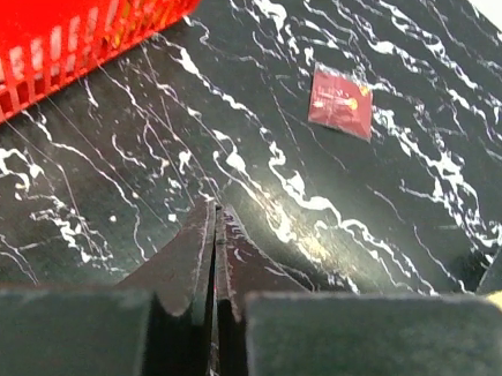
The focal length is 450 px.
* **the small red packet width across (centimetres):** 7.0
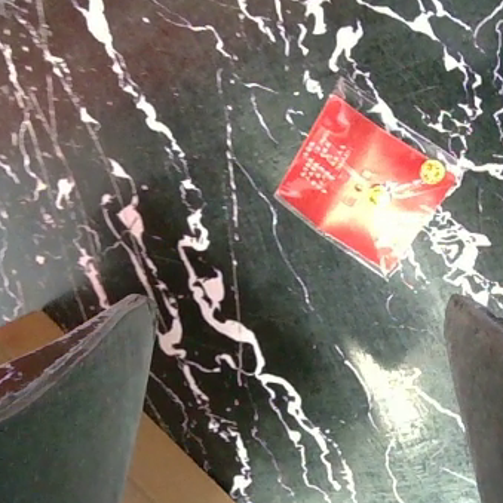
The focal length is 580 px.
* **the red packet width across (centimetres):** 6.9
